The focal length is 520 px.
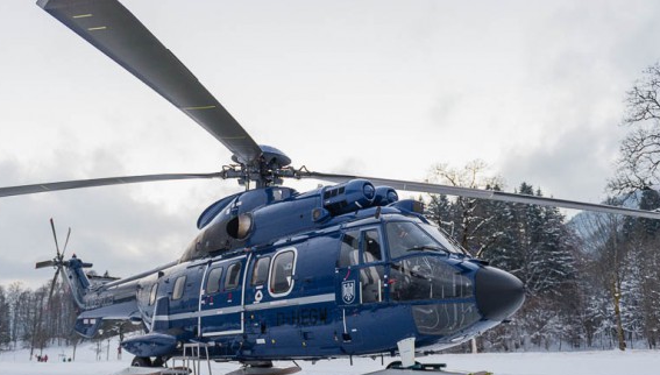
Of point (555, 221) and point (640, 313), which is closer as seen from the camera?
point (640, 313)

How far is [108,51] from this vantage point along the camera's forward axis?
6175mm

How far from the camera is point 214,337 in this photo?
35.7 feet

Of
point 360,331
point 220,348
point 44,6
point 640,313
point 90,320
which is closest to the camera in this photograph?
point 44,6

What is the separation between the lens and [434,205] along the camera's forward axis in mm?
56834

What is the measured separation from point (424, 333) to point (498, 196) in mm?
3247

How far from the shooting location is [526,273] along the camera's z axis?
159ft

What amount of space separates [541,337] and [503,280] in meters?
45.6

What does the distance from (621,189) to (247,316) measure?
19.3 metres

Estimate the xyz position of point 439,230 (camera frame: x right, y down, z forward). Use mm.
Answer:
(1944, 762, 9373)

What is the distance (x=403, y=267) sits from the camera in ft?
27.1

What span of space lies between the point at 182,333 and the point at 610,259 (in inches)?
1210

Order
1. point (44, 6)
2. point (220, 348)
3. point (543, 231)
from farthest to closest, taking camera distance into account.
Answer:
point (543, 231) > point (220, 348) > point (44, 6)

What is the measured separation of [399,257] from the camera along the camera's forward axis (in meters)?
8.29

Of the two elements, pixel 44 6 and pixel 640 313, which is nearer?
pixel 44 6

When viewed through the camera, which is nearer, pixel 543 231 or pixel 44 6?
pixel 44 6

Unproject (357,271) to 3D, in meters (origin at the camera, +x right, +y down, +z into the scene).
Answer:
(0.46, 1.41, 8.64)

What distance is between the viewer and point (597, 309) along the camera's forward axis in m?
46.9

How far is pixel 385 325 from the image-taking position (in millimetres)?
8257

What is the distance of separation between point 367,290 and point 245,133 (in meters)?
3.52

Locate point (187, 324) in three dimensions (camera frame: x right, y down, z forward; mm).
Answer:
(-3242, 3120, 11595)

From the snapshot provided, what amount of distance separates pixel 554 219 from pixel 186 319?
51222 mm

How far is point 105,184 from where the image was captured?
33.3 feet
